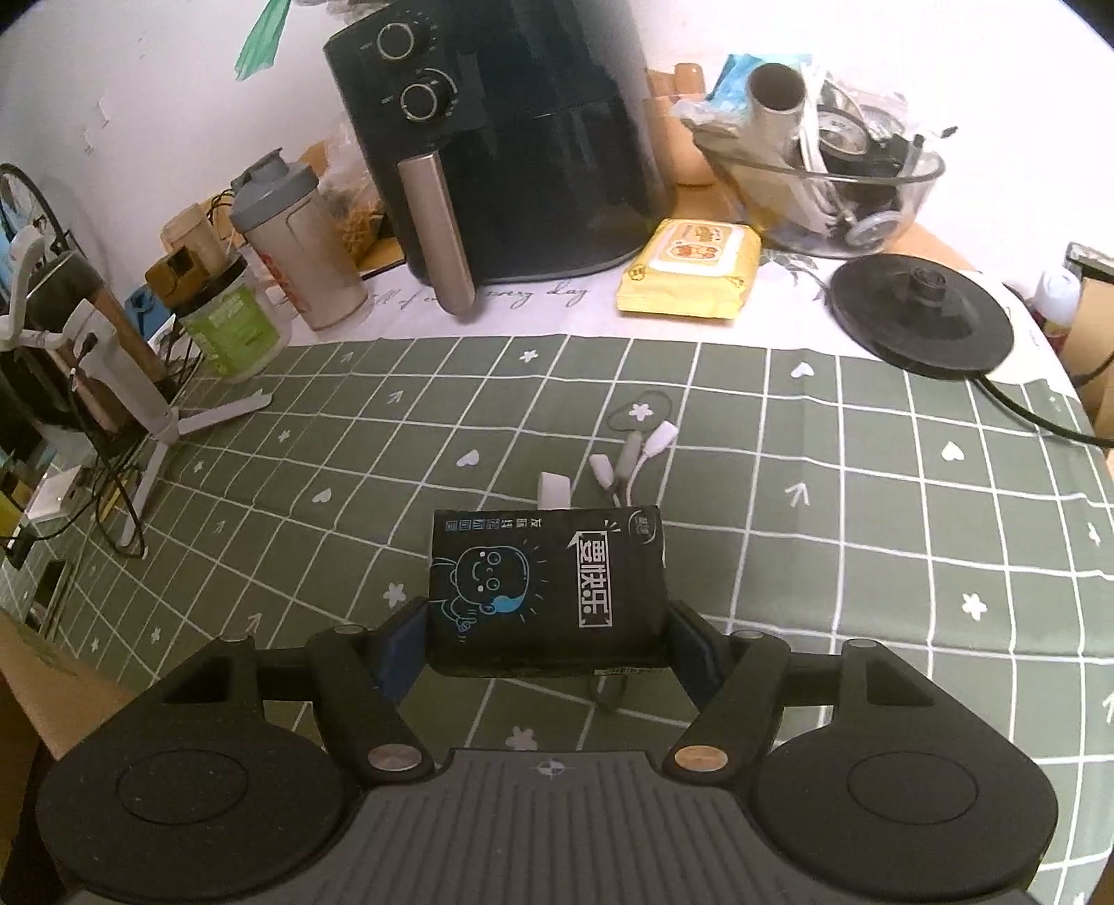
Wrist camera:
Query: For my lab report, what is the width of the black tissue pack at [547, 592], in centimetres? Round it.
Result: 6 centimetres.
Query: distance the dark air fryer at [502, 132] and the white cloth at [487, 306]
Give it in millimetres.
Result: 156 millimetres.
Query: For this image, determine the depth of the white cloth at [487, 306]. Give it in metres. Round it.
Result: 0.44 metres.
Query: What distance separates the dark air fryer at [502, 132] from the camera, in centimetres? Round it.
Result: 32 centimetres.
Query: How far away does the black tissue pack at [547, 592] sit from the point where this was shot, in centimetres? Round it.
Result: 13 centimetres.
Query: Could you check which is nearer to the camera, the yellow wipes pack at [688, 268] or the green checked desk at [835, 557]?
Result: The green checked desk.
